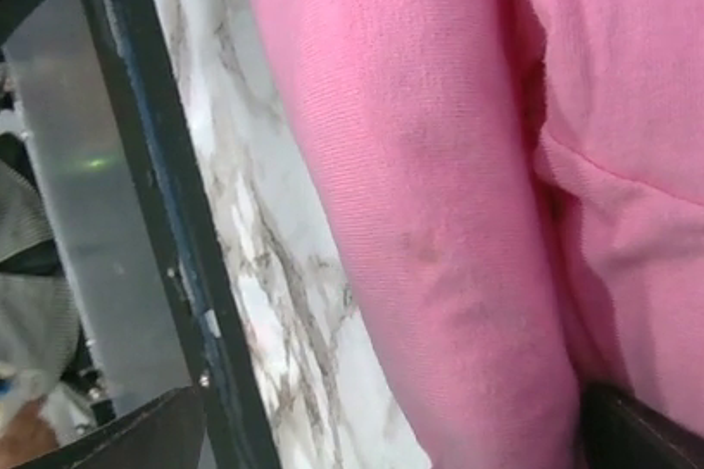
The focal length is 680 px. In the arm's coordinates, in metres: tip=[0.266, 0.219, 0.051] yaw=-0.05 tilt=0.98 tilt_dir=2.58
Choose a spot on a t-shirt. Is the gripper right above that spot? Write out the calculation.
T-shirt: pixel (466, 328)
Spot straight below the gripper: (526, 345)
Gap right in the image ≈ 0.019 m, ignoring height (the point only appears left of the landing spot because of the viewpoint)
Gap up in the image ≈ 0.025 m
Image right, in the arm's axes = (cos(yaw), sin(yaw)) = (cos(-0.05), sin(-0.05)) = (0.999, -0.050)
Image up, in the arm's axes = (-sin(yaw), cos(yaw)) = (0.050, 0.999)
Move = gap right · image right + gap up · image up = 0.019 · (0.999, -0.050) + 0.025 · (0.050, 0.999) = (0.020, 0.024) m
Target = tip + move = (0.266, 0.219) + (0.020, 0.024) = (0.286, 0.243) m
Distance to move = √(0.020² + 0.024²) = 0.031 m
Lined up (within 0.02 m)? 0.031 ≥ 0.02, so no
